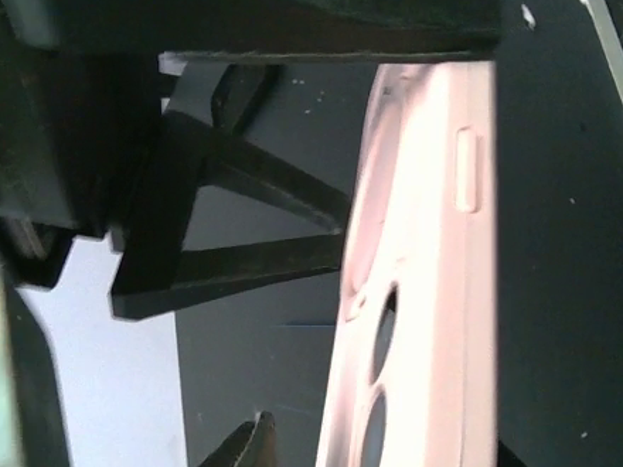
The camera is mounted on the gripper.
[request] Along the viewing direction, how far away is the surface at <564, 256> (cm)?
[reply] 25.1
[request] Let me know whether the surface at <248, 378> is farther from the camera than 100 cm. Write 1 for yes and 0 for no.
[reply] 0
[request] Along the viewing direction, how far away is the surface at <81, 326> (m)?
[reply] 0.753
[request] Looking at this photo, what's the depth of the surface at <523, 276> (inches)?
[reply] 10.7
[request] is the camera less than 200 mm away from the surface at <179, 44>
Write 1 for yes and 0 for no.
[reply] 1
